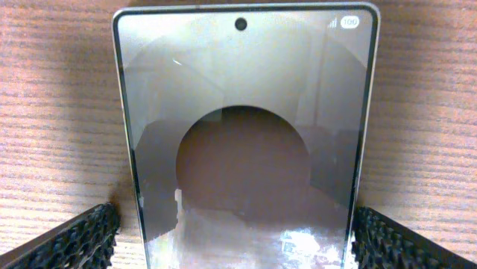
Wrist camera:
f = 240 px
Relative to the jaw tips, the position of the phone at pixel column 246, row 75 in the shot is higher.
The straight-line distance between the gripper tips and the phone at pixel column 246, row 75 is 56 millimetres.
